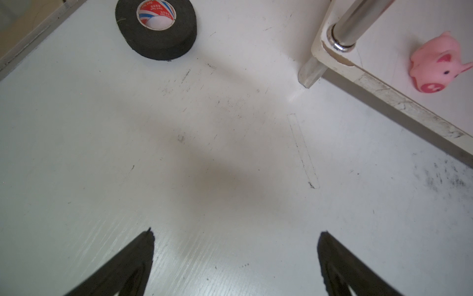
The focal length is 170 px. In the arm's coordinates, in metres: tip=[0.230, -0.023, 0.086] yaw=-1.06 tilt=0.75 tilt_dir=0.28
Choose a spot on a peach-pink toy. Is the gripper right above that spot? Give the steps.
Peach-pink toy: pixel (427, 71)
Going straight down, the gripper lands at: (220, 220)
Gap right in the image ≈ 0.178 m
Gap up in the image ≈ 0.125 m
Image right, in the arm's axes = (cos(yaw), sin(yaw)) = (cos(-1.06), sin(-1.06)) = (0.489, -0.872)
Image up, in the arm's axes = (-sin(yaw), cos(yaw)) = (0.872, 0.489)
Move = gap right × image right + gap up × image up = 0.178 × (0.489, -0.872) + 0.125 × (0.872, 0.489) = (0.196, -0.094) m
New position = tip + move = (0.230, -0.023) + (0.196, -0.094) = (0.426, -0.117) m
Distance to move = √(0.196² + (-0.094)²) = 0.217 m
Lined up (within 0.02 m)? 0.217 ≥ 0.02, so no
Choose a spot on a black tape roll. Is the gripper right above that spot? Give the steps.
Black tape roll: pixel (160, 43)
Going straight down, the gripper lands at: (220, 220)
Gap right in the image ≈ -0.072 m
Gap up in the image ≈ 0.177 m
Image right, in the arm's axes = (cos(yaw), sin(yaw)) = (cos(-1.06), sin(-1.06)) = (0.489, -0.872)
Image up, in the arm's axes = (-sin(yaw), cos(yaw)) = (0.872, 0.489)
Move = gap right × image right + gap up × image up = -0.072 × (0.489, -0.872) + 0.177 × (0.872, 0.489) = (0.119, 0.149) m
New position = tip + move = (0.230, -0.023) + (0.119, 0.149) = (0.349, 0.126) m
Distance to move = √(0.119² + 0.149²) = 0.191 m
Lined up (within 0.02 m)? 0.191 ≥ 0.02, so no
